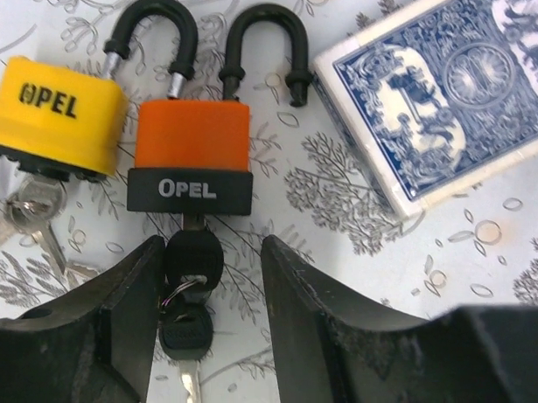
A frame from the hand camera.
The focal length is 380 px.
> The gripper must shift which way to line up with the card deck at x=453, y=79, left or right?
Right
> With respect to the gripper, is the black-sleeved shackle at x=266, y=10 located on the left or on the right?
Right
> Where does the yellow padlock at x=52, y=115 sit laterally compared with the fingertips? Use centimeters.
5.7 cm left
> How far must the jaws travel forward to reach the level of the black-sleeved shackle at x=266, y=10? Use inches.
~2.7 in
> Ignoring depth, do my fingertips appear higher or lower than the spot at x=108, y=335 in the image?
Higher
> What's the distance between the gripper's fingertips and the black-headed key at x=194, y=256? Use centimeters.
~1.3 cm
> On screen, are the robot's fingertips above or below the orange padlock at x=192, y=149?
Below
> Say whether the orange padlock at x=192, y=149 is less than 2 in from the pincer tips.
Yes
